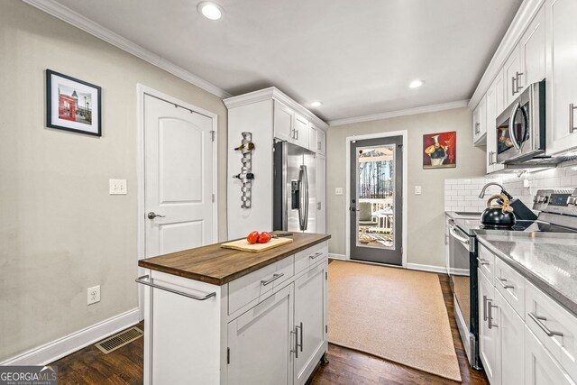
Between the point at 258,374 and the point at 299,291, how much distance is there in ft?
1.48

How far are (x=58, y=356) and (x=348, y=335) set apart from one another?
2.10 meters

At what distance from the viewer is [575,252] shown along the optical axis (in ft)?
4.01

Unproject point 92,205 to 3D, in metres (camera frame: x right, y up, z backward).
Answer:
(-1.50, -0.10, -2.00)

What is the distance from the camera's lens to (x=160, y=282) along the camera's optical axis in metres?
1.12

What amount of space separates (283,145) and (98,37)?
1.84 meters

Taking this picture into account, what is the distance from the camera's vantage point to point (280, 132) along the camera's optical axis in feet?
10.3

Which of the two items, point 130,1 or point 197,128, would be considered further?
point 197,128

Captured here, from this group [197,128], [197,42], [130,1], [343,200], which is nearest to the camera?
[130,1]

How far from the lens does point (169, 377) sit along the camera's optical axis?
1.10 meters

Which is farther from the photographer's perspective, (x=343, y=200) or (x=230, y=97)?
(x=343, y=200)

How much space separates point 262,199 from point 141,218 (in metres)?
1.25

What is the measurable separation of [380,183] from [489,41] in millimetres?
2321

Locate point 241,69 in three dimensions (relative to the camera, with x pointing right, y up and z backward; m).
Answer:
(-0.49, 1.28, -2.72)

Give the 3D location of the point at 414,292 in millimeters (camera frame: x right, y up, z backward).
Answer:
(1449, -1153, -3010)

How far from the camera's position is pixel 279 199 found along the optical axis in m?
2.96

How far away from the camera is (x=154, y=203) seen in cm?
245

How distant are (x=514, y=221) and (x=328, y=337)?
1.61m

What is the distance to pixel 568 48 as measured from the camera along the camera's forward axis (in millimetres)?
1342

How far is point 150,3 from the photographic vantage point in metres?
1.79

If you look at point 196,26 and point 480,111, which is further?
point 480,111

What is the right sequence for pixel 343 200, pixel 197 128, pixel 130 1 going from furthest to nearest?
pixel 343 200
pixel 197 128
pixel 130 1

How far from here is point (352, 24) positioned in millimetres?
2016
